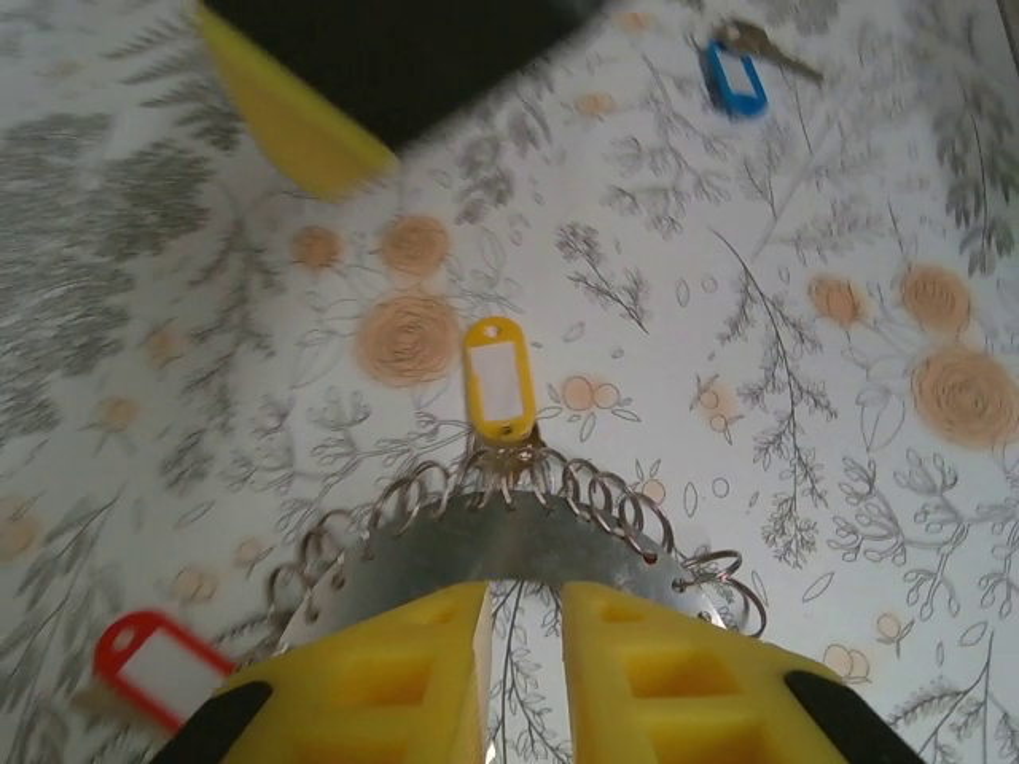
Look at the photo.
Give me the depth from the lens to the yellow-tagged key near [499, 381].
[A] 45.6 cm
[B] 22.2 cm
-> B
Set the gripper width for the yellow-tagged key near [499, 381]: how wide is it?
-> 2.4 cm
